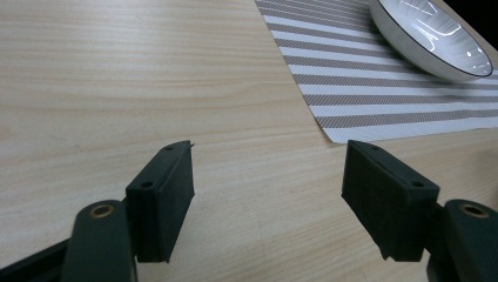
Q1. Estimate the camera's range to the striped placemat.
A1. About 0.243 meters.

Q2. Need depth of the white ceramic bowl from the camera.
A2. The white ceramic bowl sits about 0.380 meters away.

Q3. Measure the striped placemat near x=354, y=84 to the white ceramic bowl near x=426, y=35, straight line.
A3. Estimated: 0.240 meters.

